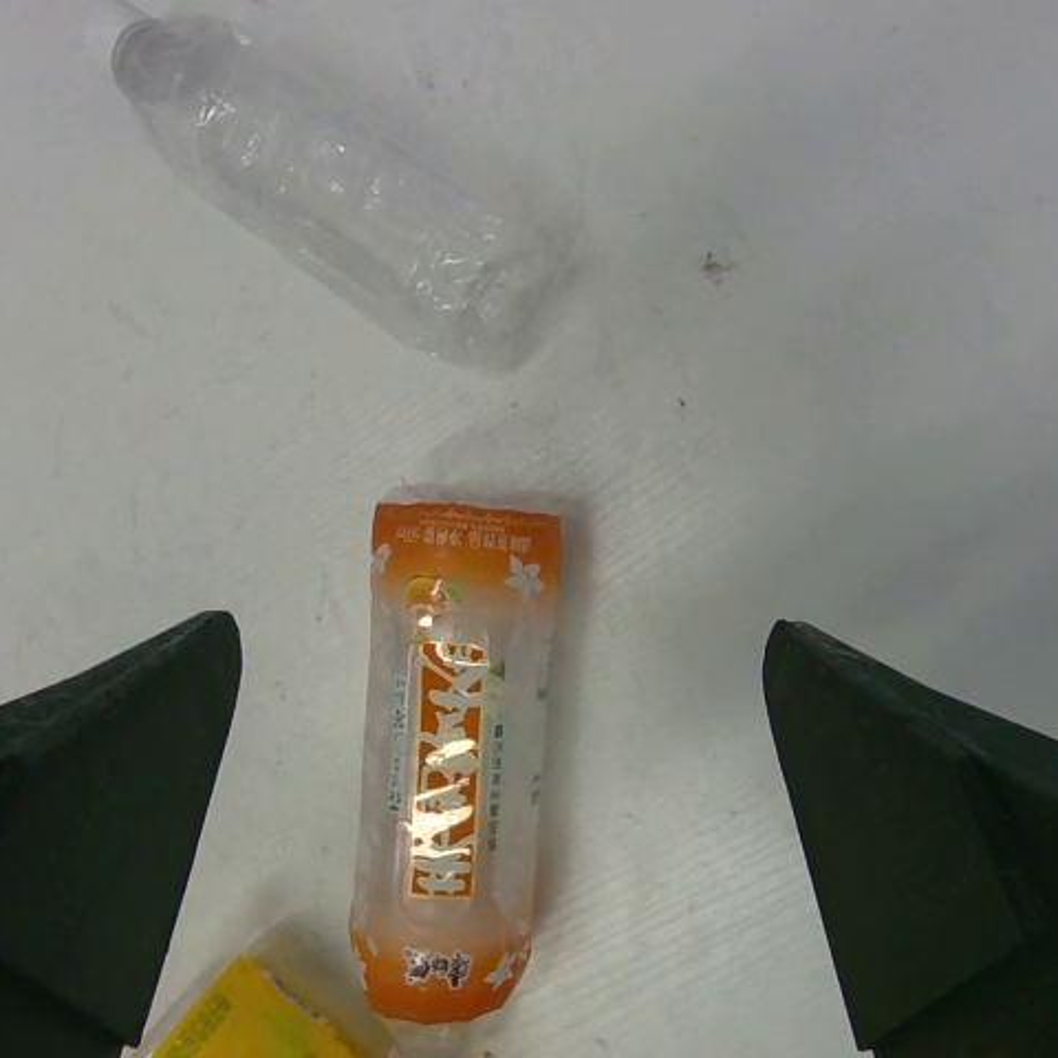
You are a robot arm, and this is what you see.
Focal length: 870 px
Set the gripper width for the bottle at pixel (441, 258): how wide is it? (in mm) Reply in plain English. It measures about 67 mm.
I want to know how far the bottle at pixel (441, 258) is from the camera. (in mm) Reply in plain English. 343 mm from the camera.
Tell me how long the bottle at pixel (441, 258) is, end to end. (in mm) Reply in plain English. Maybe 203 mm.
